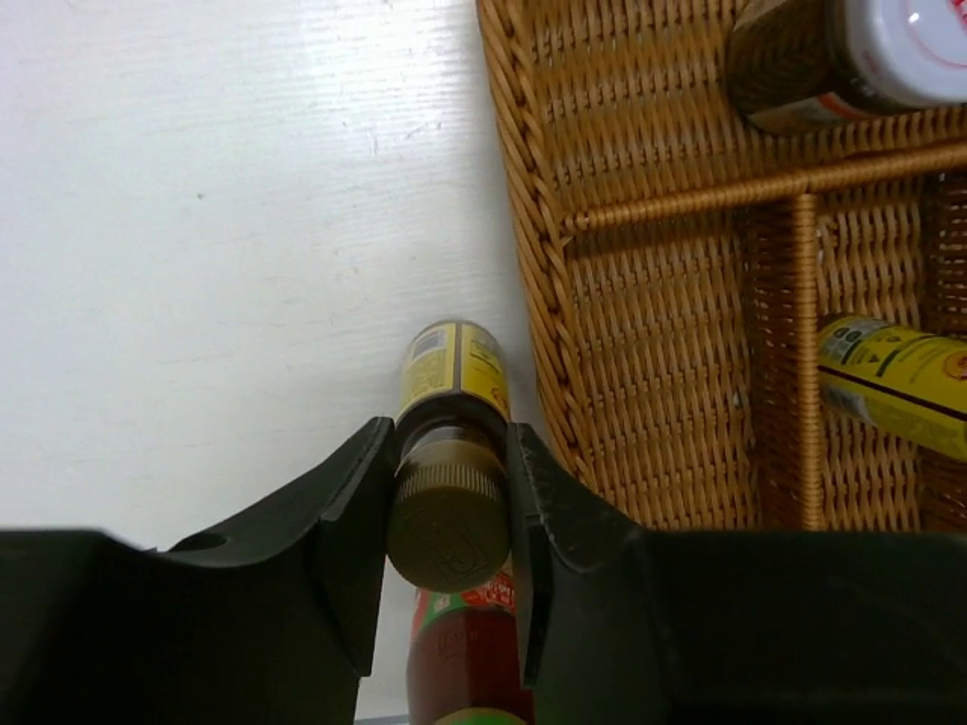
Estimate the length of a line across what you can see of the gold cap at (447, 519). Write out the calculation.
True span ~ 3.4 cm
Edge pixels: (447, 440), (447, 591)
Apparent span = 591 - 440 = 151 px
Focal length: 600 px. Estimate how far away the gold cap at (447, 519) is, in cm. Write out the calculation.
Distance from the camera = focal length * true span / apparent span = 600 * 3.4 / 151 = 13.5 cm
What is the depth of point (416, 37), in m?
0.25
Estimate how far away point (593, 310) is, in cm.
27.5
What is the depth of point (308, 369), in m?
0.28
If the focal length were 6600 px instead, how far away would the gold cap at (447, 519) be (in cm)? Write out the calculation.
Distance from the camera = focal length * true span / apparent span = 6600 * 3.4 / 151 = 148.6 cm
